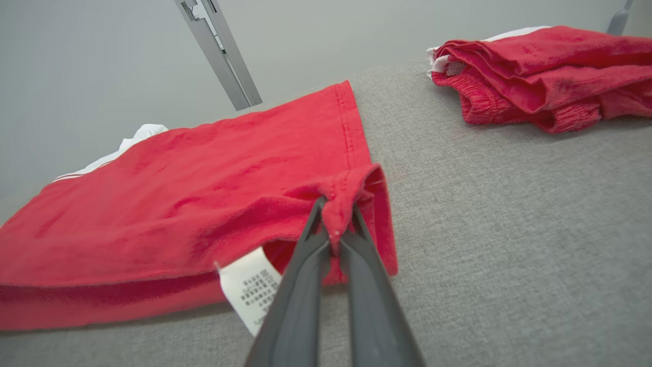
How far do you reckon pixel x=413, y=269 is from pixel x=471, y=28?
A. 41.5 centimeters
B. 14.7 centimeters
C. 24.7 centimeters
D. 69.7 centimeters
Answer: D.
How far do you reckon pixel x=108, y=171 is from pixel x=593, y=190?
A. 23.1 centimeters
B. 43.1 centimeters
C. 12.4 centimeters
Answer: B.
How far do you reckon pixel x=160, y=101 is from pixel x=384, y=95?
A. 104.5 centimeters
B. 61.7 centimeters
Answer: B.
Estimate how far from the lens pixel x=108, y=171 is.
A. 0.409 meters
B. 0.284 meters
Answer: B.
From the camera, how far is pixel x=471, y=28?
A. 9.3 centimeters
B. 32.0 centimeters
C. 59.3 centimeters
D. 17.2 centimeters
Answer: C.
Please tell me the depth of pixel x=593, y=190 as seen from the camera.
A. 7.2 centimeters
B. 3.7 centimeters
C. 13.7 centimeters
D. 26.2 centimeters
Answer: C.
